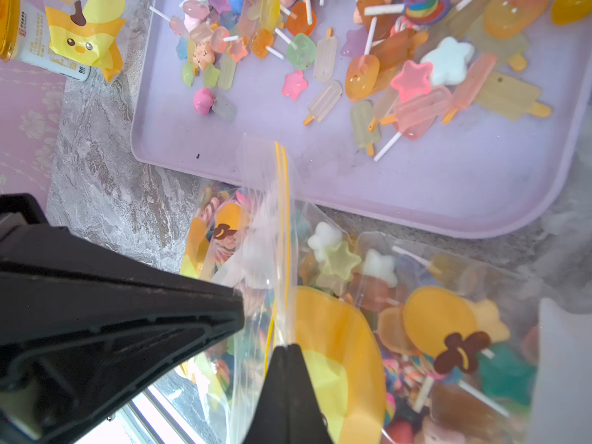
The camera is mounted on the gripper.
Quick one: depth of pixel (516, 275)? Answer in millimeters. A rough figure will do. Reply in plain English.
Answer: Depth: 128 mm.
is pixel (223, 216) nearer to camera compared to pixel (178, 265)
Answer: Yes
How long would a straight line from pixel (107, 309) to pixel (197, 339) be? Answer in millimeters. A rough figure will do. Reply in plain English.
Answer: About 35 mm.
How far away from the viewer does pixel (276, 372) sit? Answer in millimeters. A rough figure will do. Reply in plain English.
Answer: 78 mm.
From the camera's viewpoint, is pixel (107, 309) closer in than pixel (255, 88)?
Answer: Yes
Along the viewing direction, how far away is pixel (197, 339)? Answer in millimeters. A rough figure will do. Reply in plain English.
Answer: The camera is 98 mm from pixel (197, 339).
